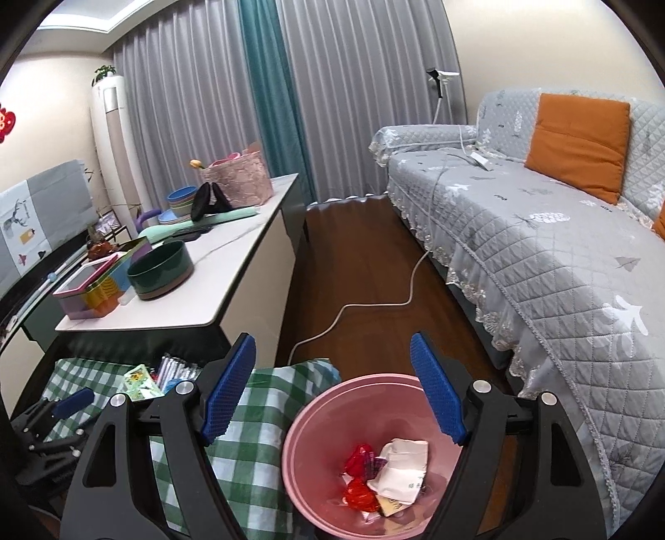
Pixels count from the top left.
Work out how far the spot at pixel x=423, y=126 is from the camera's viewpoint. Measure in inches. 53.4 in
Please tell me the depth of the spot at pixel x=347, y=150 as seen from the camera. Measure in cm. 188.3 cm
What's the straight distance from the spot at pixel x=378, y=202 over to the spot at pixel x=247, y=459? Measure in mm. 1972 mm
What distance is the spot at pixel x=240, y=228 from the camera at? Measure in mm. 640 mm
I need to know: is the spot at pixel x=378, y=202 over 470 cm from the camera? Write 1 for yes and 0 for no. 0
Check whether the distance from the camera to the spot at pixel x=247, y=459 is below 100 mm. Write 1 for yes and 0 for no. 0
